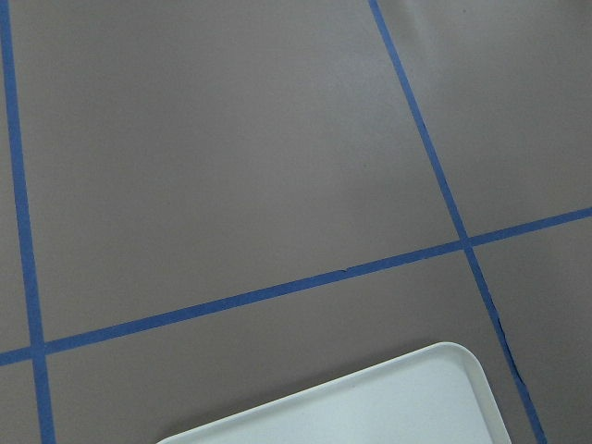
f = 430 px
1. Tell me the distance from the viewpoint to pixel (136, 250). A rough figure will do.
Looks like 38 cm.
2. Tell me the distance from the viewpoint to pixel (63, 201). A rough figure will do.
Looks like 38 cm.
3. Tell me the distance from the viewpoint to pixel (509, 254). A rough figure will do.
Looks like 44 cm.
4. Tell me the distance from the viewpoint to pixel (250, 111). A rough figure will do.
Looks like 44 cm.
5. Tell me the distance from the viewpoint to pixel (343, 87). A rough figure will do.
Looks like 47 cm.
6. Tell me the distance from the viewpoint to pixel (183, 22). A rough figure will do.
Looks like 46 cm.
